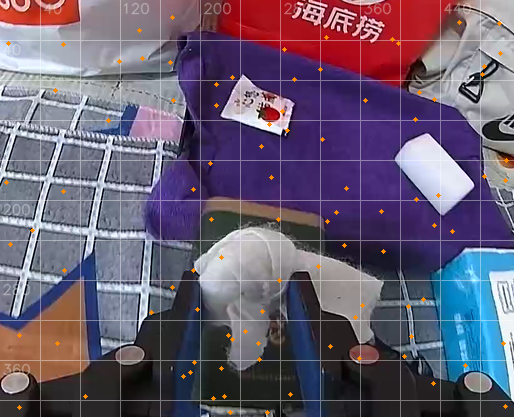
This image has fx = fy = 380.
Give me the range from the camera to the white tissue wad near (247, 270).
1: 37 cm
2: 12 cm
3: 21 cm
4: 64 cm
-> 2
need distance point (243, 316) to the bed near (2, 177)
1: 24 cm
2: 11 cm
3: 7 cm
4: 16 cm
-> 1
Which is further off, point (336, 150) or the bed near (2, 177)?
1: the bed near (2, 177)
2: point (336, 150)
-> 2
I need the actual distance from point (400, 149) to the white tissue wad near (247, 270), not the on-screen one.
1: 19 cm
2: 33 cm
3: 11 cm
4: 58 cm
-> 2
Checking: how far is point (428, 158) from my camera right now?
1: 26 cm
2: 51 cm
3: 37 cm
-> 3
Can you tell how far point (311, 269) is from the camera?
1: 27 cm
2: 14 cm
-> 2
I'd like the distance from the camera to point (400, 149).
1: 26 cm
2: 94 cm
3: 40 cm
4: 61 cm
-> 3
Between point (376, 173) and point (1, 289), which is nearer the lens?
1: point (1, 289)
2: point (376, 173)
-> 1
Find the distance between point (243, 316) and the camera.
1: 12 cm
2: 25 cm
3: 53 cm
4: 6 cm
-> 1
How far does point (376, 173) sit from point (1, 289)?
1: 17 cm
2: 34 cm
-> 2
